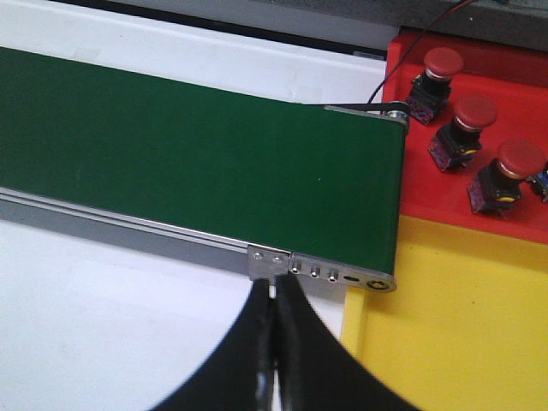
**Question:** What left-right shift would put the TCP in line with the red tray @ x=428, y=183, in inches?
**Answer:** 6.1 to the right

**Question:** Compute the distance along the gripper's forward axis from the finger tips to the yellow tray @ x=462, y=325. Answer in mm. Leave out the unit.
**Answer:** 200

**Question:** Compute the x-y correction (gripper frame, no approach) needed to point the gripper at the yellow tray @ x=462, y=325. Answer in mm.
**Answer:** 157 to the right / 157 down

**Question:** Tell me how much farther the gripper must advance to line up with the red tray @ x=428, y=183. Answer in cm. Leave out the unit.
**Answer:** 31.3

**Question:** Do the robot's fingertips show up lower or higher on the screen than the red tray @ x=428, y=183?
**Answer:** lower

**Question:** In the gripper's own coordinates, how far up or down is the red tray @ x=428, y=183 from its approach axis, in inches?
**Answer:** 2.7 down

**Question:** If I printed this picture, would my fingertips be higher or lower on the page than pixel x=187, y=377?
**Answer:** higher

